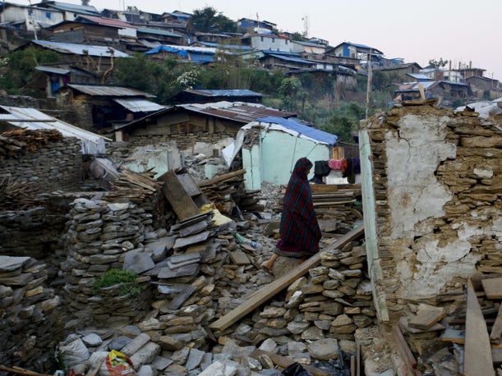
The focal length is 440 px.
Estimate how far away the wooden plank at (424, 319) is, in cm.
402.0
